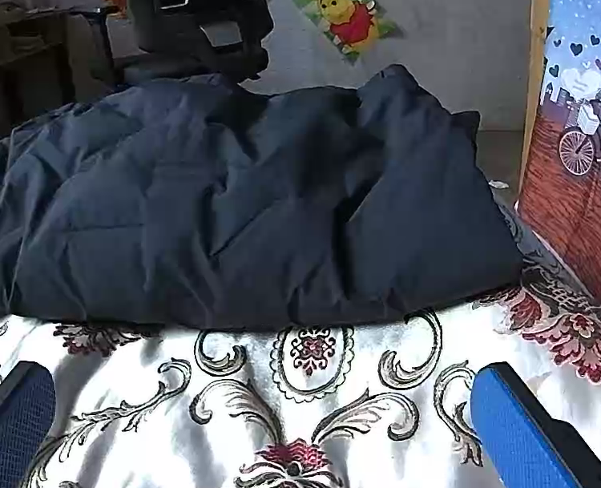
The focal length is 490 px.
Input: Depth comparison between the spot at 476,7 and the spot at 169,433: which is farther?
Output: the spot at 476,7
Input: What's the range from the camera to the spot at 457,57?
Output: It's about 207.5 centimeters away.
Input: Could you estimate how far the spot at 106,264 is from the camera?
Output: It's roughly 35.3 centimeters from the lens.
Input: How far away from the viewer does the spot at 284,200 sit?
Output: Approximately 35.3 centimeters.
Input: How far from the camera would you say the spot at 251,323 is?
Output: About 36.2 centimeters from the camera.
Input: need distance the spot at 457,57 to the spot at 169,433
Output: The distance is about 217.9 centimeters.
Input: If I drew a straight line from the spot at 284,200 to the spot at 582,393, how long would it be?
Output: 24.2 centimeters or so.
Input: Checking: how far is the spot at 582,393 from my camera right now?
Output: About 25.6 centimeters from the camera.
